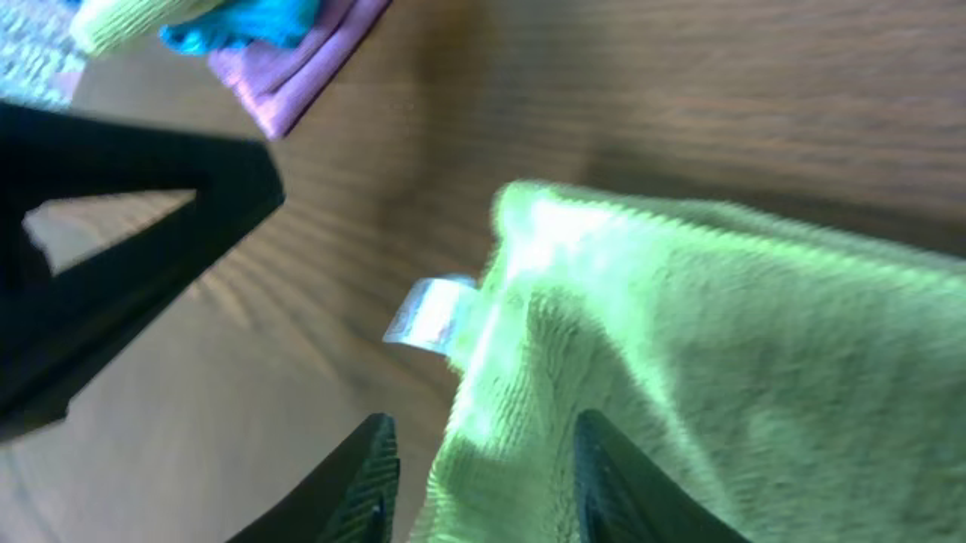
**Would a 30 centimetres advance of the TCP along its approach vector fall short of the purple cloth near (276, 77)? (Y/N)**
N

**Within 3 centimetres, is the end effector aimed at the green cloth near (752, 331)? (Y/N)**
N

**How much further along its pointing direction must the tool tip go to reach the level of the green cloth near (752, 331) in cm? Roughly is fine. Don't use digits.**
one centimetre

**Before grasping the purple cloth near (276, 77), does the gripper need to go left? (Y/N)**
Y

